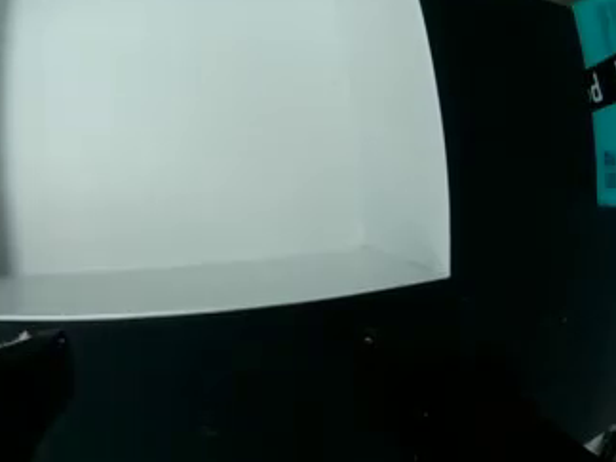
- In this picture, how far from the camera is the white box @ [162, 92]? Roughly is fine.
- 31 cm
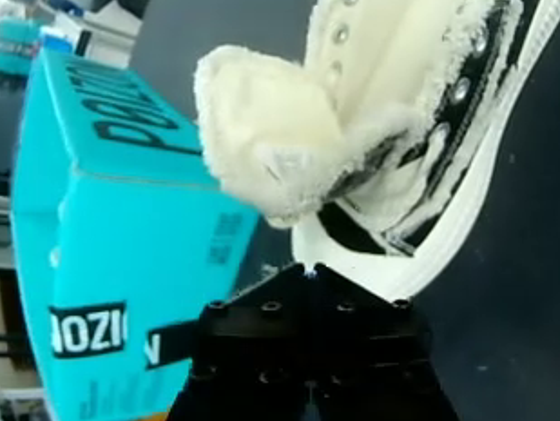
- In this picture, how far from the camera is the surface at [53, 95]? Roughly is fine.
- 29 cm
